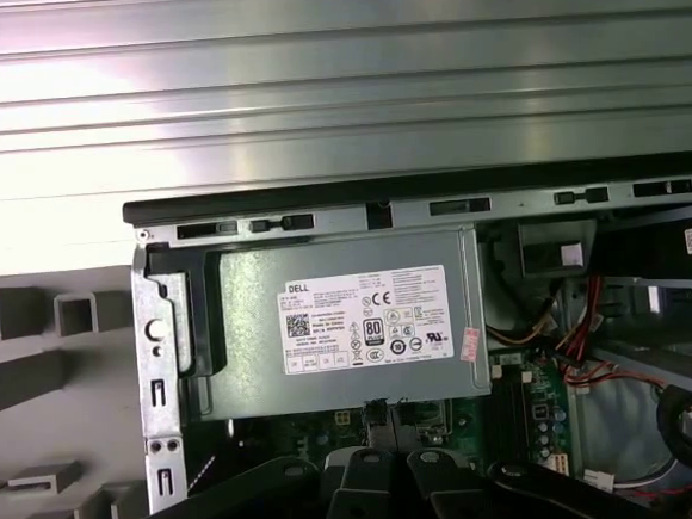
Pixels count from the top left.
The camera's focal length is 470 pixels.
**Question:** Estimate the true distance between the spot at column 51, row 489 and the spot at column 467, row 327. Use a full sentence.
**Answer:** The spot at column 467, row 327 lies at a distance from the spot at column 51, row 489 of about 32.9 cm.

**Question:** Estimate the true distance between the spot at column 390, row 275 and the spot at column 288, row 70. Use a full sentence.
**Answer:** The spot at column 288, row 70 lies at a distance from the spot at column 390, row 275 of about 23.7 cm.

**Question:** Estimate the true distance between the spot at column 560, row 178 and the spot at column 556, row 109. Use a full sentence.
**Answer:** The spot at column 556, row 109 lies at a distance from the spot at column 560, row 178 of about 20.1 cm.

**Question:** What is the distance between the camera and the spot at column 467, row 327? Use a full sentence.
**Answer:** Looking through the camera, the spot at column 467, row 327 is about 21.3 cm away.

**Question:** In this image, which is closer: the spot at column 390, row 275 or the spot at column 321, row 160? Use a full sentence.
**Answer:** Of the spot at column 321, row 160 and the spot at column 390, row 275, the one nearer the lens is the spot at column 390, row 275.

